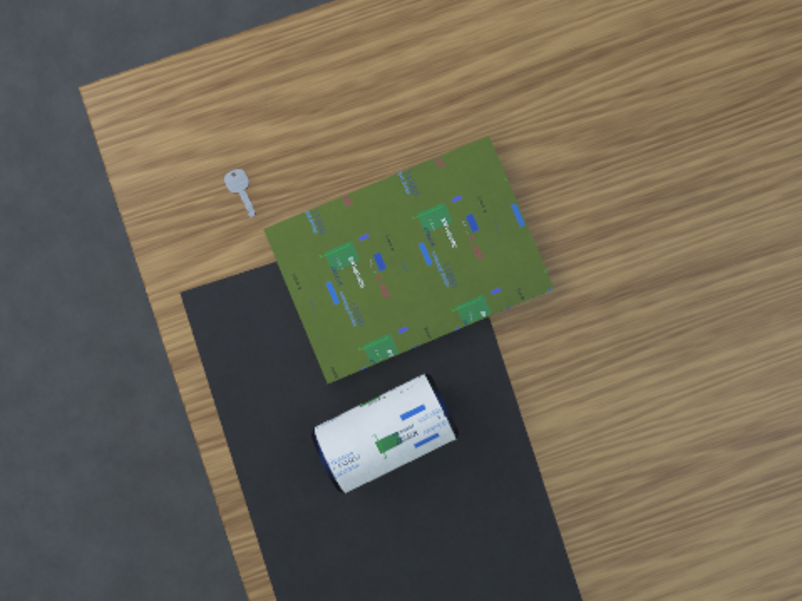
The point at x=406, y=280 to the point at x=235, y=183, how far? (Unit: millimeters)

189

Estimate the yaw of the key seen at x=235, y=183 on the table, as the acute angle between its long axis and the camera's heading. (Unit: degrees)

21

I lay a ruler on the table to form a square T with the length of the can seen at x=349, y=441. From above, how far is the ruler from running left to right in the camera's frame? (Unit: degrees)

67

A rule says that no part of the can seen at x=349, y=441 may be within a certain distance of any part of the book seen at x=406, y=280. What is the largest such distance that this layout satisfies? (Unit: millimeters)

30

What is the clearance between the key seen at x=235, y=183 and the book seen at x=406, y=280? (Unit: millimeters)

17

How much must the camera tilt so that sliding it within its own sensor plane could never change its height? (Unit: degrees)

3

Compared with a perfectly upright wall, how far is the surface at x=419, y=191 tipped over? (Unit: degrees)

90

